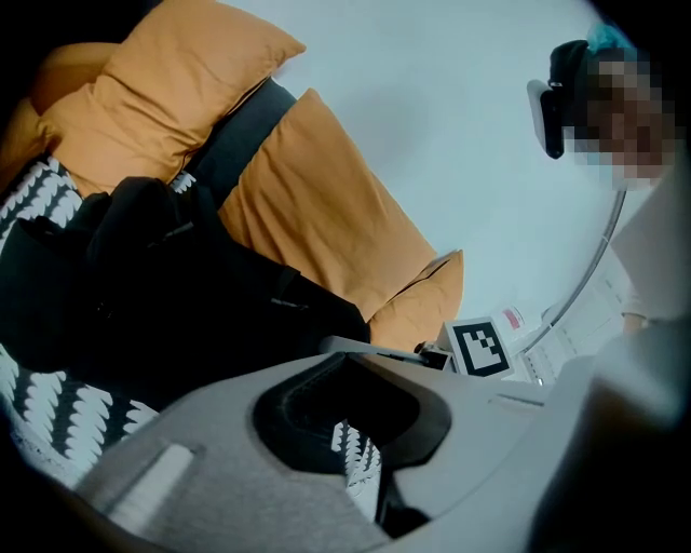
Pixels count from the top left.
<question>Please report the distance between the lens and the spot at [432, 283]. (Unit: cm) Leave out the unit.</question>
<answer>58.4</answer>
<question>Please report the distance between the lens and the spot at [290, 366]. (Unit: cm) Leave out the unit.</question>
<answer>8.5</answer>
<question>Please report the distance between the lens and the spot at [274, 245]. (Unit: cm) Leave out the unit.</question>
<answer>26.8</answer>
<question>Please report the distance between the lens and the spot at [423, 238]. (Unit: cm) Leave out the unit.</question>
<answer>43.8</answer>
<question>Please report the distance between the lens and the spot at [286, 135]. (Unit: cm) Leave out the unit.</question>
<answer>20.8</answer>
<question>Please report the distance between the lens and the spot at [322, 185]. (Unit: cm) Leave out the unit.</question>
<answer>24.9</answer>
